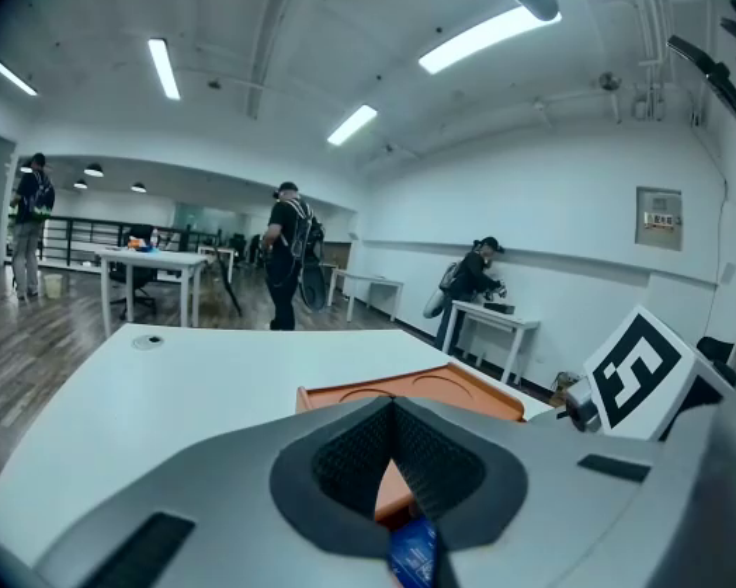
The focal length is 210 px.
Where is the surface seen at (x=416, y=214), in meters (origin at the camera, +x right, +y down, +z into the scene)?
(0.773, -1.308, 3.270)

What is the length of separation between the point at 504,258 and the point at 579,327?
110.1 centimetres

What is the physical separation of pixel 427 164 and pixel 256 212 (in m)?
3.982

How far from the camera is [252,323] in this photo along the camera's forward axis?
7.738ft

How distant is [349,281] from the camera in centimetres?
472.2

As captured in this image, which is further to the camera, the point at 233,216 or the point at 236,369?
the point at 233,216

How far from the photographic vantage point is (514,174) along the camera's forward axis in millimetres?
1938

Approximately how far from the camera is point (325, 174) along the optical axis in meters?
3.928

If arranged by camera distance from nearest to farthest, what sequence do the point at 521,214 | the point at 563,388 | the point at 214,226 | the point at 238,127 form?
the point at 563,388
the point at 521,214
the point at 238,127
the point at 214,226

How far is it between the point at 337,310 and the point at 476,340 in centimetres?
230.8

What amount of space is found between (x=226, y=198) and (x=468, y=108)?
5005 millimetres

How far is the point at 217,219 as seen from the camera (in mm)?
4481

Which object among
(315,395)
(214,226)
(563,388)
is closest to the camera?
(315,395)

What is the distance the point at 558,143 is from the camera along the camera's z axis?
1467 millimetres

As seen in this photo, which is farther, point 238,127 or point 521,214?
point 238,127

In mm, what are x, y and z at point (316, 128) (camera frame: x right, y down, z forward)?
(-977, -2966, 3235)

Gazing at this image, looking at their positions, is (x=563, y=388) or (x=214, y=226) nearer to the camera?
(x=563, y=388)

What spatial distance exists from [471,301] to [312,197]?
3496 mm

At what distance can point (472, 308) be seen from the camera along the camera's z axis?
1943 mm

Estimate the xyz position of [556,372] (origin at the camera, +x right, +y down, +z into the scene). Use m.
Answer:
(1.904, 0.820, 1.618)

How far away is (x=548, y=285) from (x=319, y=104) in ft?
13.053

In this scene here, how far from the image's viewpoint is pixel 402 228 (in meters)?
3.536

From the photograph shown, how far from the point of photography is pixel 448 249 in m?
2.829
